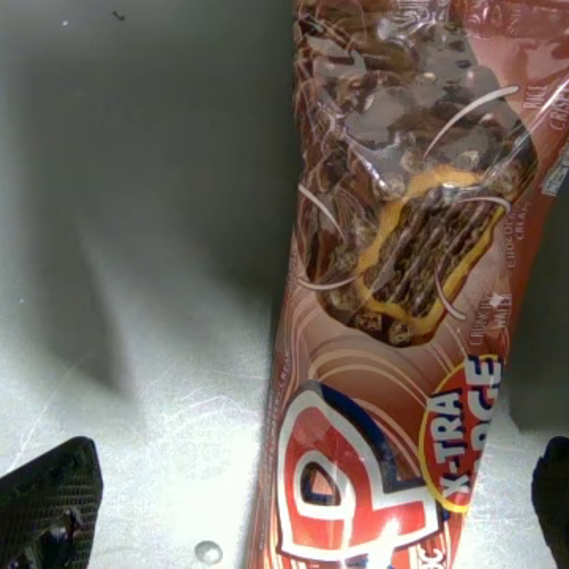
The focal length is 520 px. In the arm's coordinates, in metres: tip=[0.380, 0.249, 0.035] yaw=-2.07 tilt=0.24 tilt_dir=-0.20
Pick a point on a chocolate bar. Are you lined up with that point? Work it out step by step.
Chocolate bar: pixel (405, 271)
Where the gripper would land: (309, 466)
Offset right in the picture ≈ 0.015 m
Offset up in the picture ≈ 0.039 m
Picture right, in the arm's axes = (cos(yaw), sin(yaw)) = (cos(-2.07), sin(-2.07)) = (-0.479, -0.878)
Picture up, in the arm's axes = (-sin(yaw), cos(yaw)) = (0.878, -0.479)
Move = offset right · picture right + offset up · picture up = 0.015 · (-0.479, -0.878) + 0.039 · (0.878, -0.479) = (0.027, -0.032) m
Goal = tip + move = (0.380, 0.249) + (0.027, -0.032) = (0.407, 0.217) m
Length of the move = √(0.027² + (-0.032)²) = 0.042 m
Lined up (within 0.02 m)? 0.042 ≥ 0.02, so no
